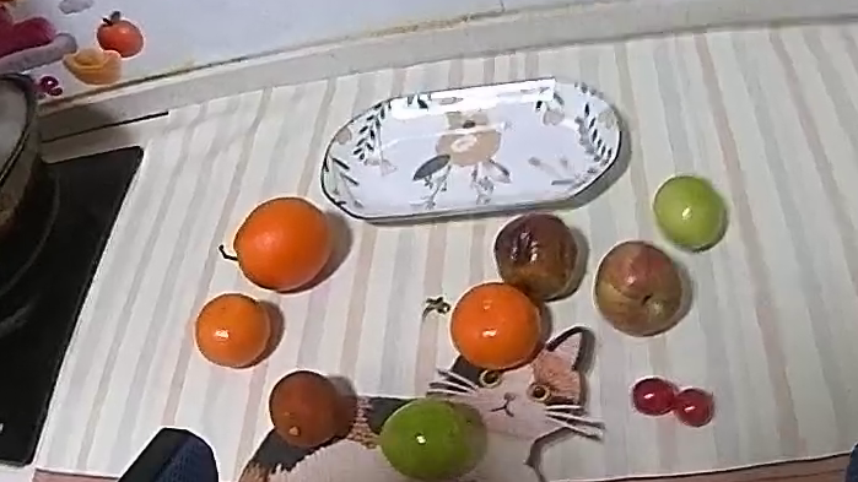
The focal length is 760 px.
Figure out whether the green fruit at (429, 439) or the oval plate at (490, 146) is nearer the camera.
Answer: the green fruit
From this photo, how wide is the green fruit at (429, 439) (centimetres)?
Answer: approx. 7.0 centimetres
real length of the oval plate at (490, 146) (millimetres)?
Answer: approx. 279 millimetres
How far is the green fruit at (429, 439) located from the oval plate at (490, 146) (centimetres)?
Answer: approx. 30.6 centimetres
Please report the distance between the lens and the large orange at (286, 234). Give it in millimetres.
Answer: approx. 603 millimetres
